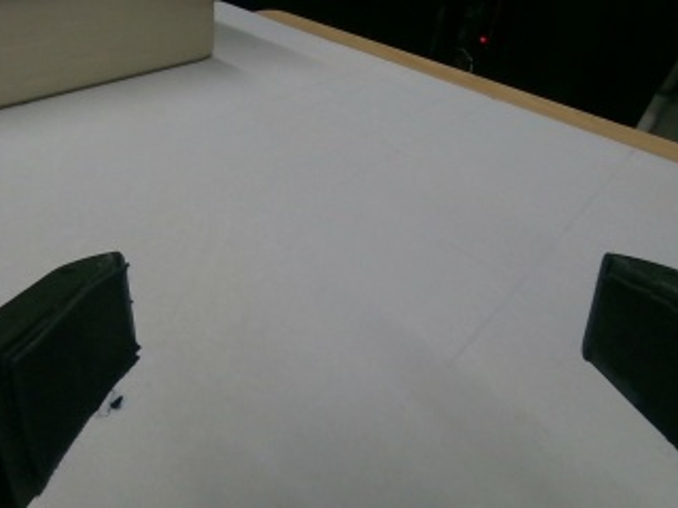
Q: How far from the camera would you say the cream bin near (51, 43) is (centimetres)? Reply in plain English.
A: The range from the camera to the cream bin near (51, 43) is 32.0 centimetres.
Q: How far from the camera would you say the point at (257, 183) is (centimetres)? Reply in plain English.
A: The range from the camera to the point at (257, 183) is 27.7 centimetres.
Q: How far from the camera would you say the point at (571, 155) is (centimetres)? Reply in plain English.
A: The range from the camera to the point at (571, 155) is 34.9 centimetres.
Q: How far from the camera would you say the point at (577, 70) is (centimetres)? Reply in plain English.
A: The range from the camera to the point at (577, 70) is 145.1 centimetres.
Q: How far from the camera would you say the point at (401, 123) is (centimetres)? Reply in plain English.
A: The range from the camera to the point at (401, 123) is 36.1 centimetres.
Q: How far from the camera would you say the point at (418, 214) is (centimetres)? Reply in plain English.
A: The range from the camera to the point at (418, 214) is 26.9 centimetres.
